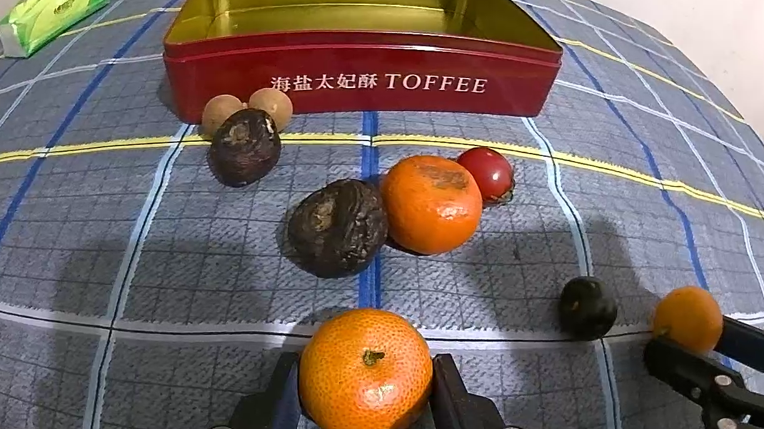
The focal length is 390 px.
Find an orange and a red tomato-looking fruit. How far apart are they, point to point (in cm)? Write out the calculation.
Orange: pixel (364, 365), depth: about 10.1 cm
Red tomato-looking fruit: pixel (492, 173), depth: about 15.9 cm
Difference in the image plane: about 8.7 cm
Depth difference = 15.9 - 10.1 = 5.8 cm
Total distance = sqrt(difference in the image plane^2 + depth difference^2) = sqrt(8.7^2 + 5.8^2) = 10.5 cm
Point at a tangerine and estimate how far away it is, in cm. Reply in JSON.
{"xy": [687, 315], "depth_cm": 12.3}
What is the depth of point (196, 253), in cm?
15.0
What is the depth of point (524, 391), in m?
0.132
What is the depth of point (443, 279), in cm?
15.5
